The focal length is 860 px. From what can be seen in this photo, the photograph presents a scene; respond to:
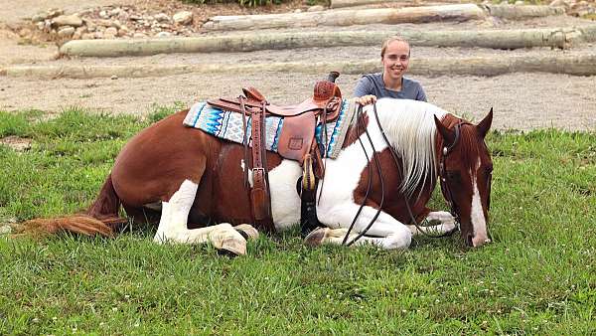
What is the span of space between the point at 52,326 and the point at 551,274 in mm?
2413

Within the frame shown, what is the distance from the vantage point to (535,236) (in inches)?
195

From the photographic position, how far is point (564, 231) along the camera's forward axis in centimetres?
499

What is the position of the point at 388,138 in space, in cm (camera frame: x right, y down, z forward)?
(54, -17, 509)

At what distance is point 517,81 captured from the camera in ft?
32.2

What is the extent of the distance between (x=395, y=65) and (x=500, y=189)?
1158 millimetres

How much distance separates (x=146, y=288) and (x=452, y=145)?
5.98 ft

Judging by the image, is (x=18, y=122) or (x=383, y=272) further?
(x=18, y=122)

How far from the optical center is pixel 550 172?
6.45 meters

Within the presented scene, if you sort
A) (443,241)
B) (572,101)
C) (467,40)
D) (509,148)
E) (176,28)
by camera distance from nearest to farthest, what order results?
(443,241) < (509,148) < (572,101) < (467,40) < (176,28)

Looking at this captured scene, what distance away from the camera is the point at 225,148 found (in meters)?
5.25

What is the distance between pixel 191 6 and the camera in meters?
15.3

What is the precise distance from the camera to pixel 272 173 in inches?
203

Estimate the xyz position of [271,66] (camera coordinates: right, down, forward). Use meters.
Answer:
(-0.33, -1.28, 10.86)

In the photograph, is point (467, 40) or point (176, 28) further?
point (176, 28)

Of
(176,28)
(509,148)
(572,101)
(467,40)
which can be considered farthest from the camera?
(176,28)

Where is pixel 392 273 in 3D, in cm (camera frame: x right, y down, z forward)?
(49, 55, 445)

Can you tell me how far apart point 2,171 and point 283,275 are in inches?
124

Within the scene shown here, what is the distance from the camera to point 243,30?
13695 mm

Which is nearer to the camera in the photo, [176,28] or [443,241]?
[443,241]

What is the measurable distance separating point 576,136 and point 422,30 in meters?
5.23

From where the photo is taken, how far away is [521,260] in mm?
4492

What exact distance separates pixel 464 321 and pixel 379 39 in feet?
27.0
